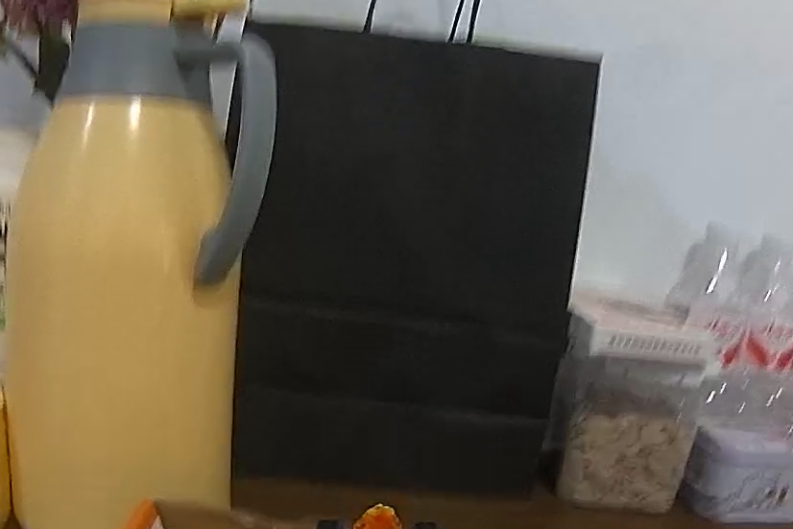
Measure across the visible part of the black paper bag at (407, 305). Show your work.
Physical size ≈ 32.2 cm
Edges: (396, 487), (425, 37)
Size in the image = √((425 − 396)² + (487 − 37)²) = 451 px
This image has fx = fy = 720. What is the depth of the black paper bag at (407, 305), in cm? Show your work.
Distance = focal length × physical size ÷ size in the image = 720 × 32.2 ÷ 451 = 51.4 cm
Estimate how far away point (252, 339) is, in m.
0.500
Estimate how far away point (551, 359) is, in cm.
49.9
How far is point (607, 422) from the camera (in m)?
0.503
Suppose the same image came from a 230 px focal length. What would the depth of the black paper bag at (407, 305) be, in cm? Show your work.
Distance = focal length × physical size ÷ size in the image = 230 × 32.2 ÷ 451 = 16.4 cm
